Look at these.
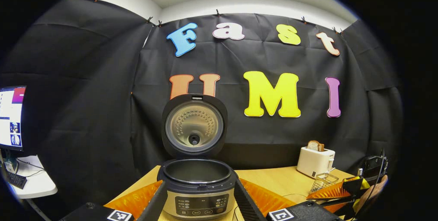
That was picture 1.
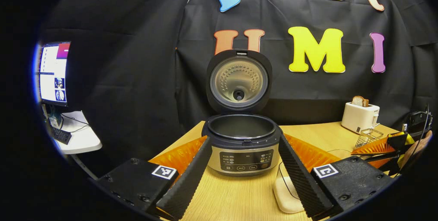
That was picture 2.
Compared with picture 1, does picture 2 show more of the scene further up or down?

Down

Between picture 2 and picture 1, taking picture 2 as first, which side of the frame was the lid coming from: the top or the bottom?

The top

